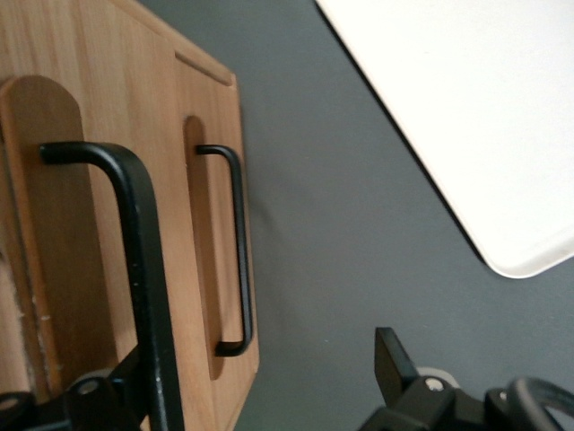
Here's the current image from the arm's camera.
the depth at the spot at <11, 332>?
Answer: 4 in
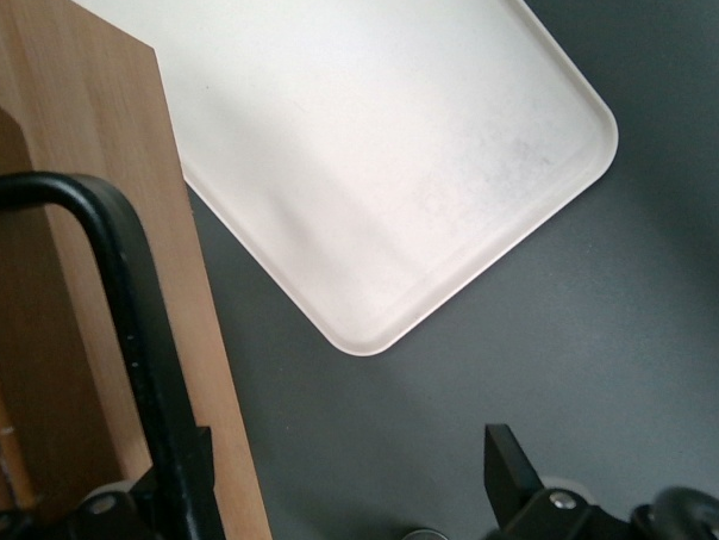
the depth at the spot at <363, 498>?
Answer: 16 in
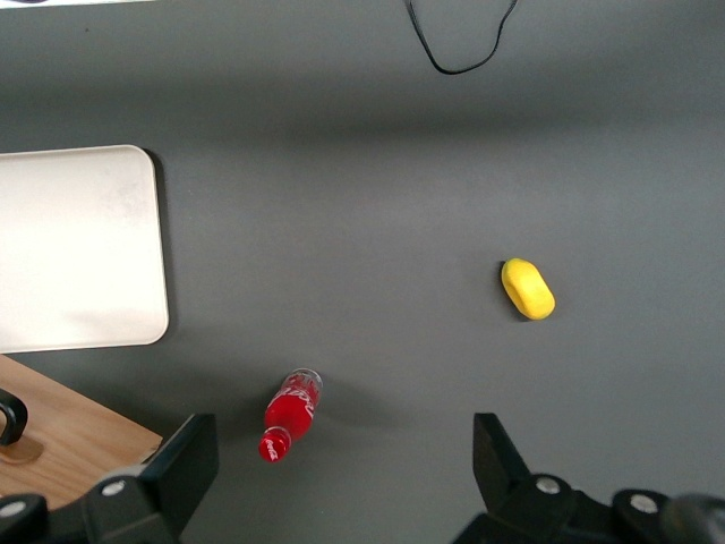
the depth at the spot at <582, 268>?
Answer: 24 in
